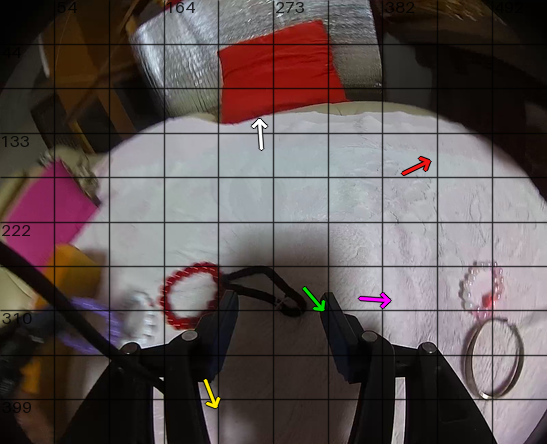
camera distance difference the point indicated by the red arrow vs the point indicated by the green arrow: 0.08 m
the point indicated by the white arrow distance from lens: 0.42 m
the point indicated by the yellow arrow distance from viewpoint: 0.10 m
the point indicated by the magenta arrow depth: 0.12 m
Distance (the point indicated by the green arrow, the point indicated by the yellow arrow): 0.10 m
